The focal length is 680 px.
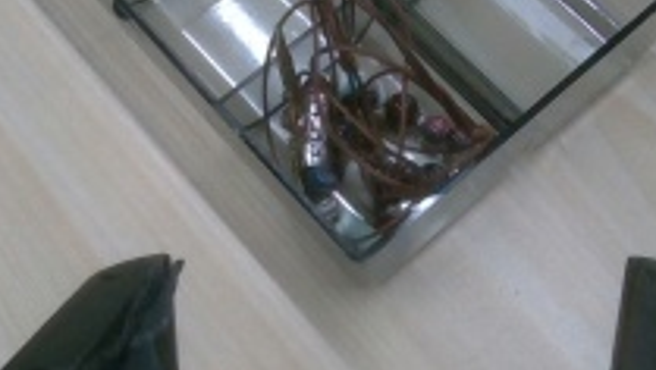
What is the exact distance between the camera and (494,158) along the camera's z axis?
16.5 cm

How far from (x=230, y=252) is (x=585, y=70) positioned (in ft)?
0.345

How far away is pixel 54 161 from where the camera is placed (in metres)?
0.209

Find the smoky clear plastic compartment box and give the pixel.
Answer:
(613,23)

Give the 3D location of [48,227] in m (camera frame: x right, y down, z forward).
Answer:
(-0.083, 0.013, 0.202)

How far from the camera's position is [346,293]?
0.190 m

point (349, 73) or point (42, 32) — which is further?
point (42, 32)

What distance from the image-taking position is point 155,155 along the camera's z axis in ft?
0.682

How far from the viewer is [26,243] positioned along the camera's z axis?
201mm

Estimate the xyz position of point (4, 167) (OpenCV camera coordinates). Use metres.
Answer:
(-0.099, -0.005, 0.210)

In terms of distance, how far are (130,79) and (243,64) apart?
0.036 m

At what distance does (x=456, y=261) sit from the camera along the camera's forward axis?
0.192 metres

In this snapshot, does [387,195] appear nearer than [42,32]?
Yes

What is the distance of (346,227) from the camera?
0.619 ft

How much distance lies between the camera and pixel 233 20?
22.1 cm

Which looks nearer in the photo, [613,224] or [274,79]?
[613,224]

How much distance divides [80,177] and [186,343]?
0.061 meters

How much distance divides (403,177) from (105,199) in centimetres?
8.9
